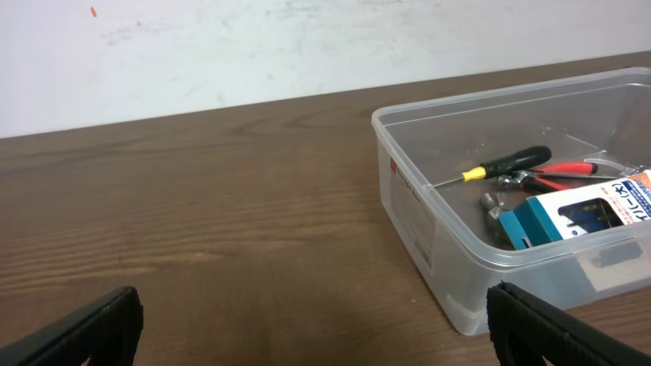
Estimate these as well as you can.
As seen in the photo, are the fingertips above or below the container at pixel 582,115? below
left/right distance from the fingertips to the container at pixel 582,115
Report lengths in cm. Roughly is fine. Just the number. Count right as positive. 29
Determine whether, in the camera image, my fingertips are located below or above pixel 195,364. above
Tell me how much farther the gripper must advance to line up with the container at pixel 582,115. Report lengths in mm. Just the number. 298
